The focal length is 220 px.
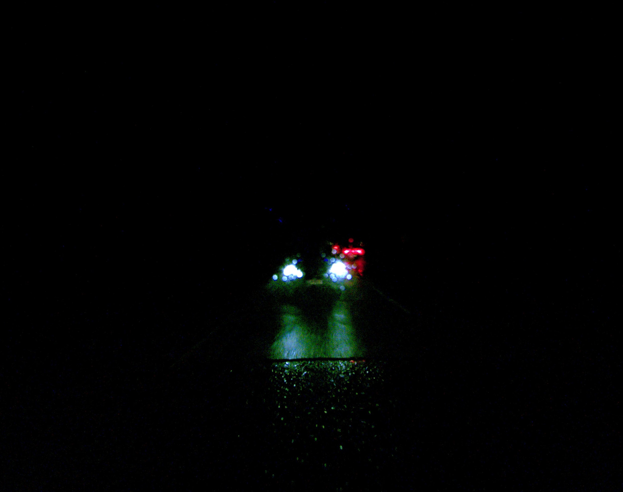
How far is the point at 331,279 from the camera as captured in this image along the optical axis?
639 cm

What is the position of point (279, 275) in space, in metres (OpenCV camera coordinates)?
(-1.77, 1.45, 11.62)

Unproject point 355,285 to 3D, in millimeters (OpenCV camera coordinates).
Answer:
(1745, 1517, 8936)

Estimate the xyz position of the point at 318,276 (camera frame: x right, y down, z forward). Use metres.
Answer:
(0.18, 0.81, 6.39)

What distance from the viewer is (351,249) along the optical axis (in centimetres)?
2021

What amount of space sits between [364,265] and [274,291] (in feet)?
32.5

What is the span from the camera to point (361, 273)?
12.6 meters

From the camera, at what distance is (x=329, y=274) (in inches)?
253

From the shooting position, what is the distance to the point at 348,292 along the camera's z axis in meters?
7.62

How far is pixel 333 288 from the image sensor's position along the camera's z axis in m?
6.48

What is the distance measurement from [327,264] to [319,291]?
1099 mm

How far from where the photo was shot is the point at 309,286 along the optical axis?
6328 mm

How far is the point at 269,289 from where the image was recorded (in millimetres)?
8510

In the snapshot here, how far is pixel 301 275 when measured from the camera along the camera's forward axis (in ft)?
21.0
